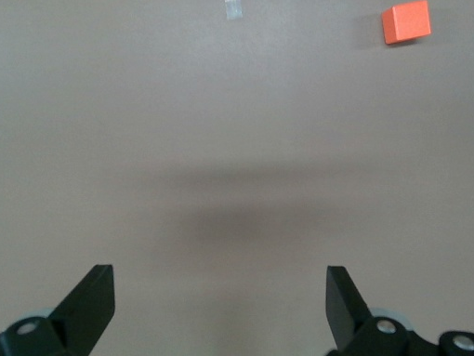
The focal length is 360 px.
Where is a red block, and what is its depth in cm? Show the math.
Pixel: (405, 21)
Endpoints: (403, 4), (409, 39)
Size in pixels = sqrt((409 - 403)^2 + (39 - 4)^2) = 36 px
Physical size ≈ 5.0 cm
Distance = focal length * physical size / size in pixels = 360 * 5.0 / 36 = 50.0 cm
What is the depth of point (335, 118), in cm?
57.8
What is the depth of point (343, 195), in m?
0.596
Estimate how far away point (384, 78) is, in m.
0.566
